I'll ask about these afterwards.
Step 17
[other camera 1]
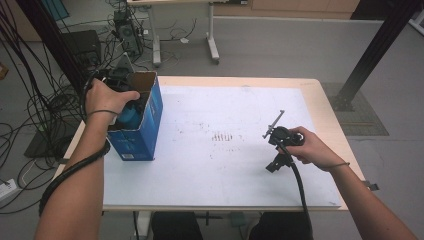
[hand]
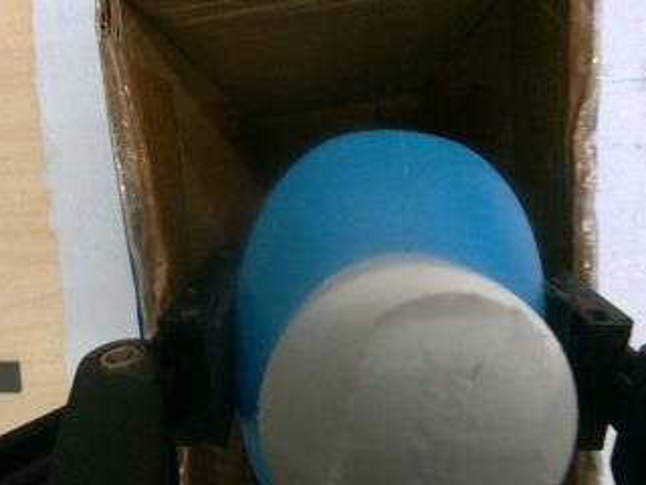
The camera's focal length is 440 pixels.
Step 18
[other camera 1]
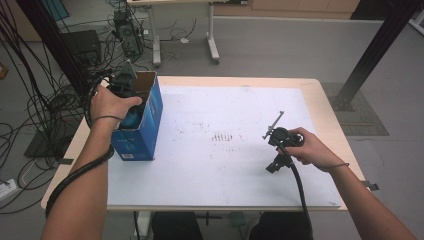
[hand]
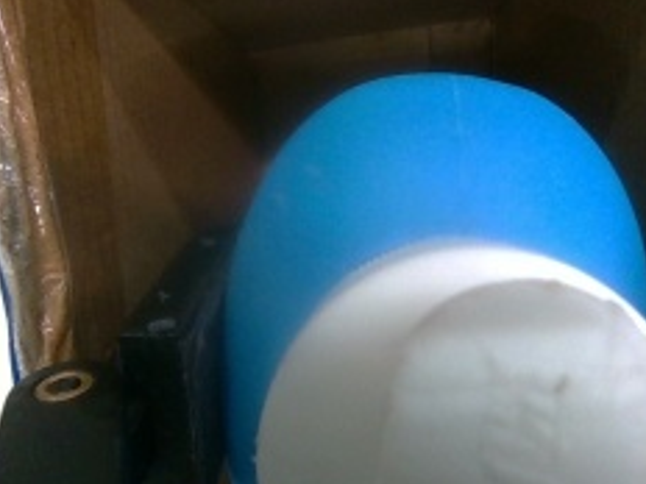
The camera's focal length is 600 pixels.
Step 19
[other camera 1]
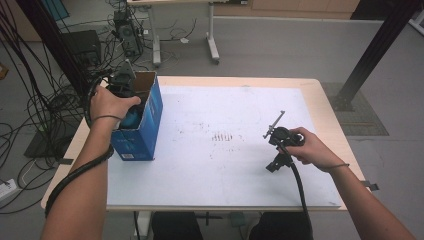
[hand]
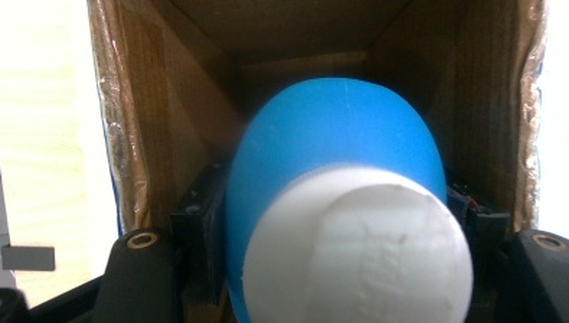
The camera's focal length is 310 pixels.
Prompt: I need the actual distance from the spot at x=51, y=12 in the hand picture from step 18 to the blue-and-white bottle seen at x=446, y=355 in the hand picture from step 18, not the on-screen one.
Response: Close to 7.0 centimetres.

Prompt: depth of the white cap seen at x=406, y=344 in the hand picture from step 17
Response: It's 5.5 centimetres away.

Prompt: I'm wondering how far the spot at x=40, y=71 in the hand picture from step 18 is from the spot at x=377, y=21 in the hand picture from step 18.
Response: Looks like 14.8 centimetres.

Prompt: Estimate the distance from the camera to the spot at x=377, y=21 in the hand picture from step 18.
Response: Estimated at 20.5 centimetres.

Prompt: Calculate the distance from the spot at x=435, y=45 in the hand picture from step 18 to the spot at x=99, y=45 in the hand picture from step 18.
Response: Straight line: 15.5 centimetres.

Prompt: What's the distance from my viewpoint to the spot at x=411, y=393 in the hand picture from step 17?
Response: Close to 5.4 centimetres.

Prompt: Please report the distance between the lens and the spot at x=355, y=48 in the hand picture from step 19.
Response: Roughly 20.8 centimetres.

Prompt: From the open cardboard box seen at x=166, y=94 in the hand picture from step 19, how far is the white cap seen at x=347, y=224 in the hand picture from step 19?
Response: They're about 6.8 centimetres apart.

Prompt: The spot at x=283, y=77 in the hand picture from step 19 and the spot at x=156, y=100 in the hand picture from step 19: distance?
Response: ~15.5 centimetres

